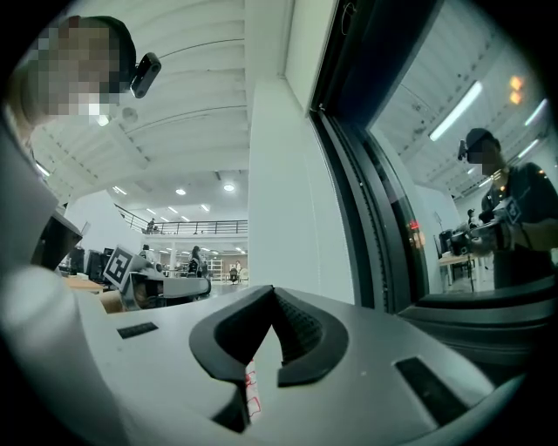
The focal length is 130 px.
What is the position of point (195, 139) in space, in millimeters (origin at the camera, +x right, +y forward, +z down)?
(-1061, 1409, -1067)

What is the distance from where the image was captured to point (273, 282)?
0.275m

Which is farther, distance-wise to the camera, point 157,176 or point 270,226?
point 157,176

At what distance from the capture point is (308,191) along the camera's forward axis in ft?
1.178

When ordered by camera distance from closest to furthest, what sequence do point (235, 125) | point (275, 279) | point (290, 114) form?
1. point (275, 279)
2. point (290, 114)
3. point (235, 125)

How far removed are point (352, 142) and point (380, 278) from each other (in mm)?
399

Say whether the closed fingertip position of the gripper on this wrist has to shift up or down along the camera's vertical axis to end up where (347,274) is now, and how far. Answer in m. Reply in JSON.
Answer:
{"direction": "down", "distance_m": 0.082}

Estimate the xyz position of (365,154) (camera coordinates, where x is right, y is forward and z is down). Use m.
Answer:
(0.275, 0.338, -0.206)

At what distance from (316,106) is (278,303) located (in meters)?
0.638

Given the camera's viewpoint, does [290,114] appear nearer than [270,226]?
No

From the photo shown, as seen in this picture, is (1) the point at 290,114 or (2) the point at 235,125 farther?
(2) the point at 235,125

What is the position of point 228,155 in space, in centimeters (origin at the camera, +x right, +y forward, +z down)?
(-66.8, 167.2, -91.6)

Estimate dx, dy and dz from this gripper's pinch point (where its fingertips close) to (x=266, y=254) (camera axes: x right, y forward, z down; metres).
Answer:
(-0.017, 0.187, 0.024)

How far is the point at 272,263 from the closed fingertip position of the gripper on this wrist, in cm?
18.7

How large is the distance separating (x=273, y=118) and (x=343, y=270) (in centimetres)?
60.2

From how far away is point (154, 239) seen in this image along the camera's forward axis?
3.035 meters

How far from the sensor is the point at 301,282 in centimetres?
28.1

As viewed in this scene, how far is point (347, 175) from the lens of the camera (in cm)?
34.0

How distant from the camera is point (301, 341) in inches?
2.73

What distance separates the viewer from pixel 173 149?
4.777 ft

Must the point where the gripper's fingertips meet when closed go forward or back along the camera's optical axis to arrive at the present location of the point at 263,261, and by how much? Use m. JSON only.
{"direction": "forward", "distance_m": 0.182}

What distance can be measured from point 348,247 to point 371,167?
9.58 inches

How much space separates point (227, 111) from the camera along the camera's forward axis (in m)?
1.153

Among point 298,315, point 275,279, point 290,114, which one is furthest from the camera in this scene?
point 290,114

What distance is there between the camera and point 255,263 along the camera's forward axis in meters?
0.285

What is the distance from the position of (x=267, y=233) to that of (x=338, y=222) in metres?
0.192

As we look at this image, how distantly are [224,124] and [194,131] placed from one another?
404 mm
